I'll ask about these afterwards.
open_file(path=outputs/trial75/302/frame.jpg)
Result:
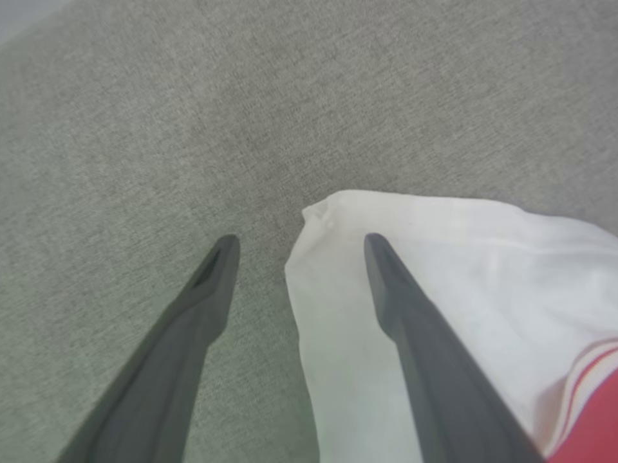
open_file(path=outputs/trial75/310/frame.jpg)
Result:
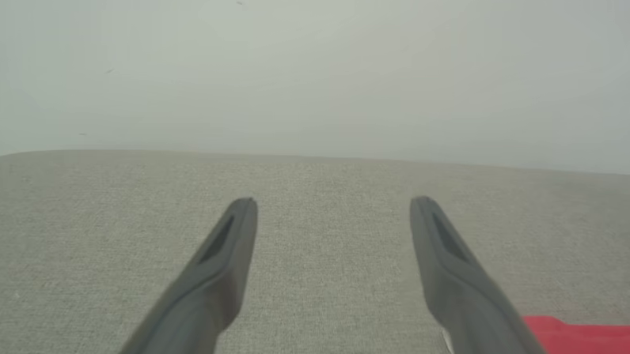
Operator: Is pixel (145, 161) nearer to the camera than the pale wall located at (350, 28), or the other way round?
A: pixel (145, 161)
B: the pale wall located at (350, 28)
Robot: A
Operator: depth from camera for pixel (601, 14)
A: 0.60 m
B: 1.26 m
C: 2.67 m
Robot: A
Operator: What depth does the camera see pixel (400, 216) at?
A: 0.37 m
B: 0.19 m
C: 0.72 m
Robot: A
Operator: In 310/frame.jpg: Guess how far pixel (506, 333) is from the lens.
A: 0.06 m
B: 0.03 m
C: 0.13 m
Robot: A
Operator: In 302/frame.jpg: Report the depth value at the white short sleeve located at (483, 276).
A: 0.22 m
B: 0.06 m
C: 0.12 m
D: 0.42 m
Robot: C
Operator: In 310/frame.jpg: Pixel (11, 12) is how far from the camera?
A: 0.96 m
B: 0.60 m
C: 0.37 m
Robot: B
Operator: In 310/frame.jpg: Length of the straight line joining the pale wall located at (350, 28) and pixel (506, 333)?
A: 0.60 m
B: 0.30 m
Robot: A
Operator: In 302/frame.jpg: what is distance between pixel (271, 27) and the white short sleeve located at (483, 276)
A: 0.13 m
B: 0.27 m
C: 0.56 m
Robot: A
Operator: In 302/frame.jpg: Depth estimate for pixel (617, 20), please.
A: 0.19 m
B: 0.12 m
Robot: B
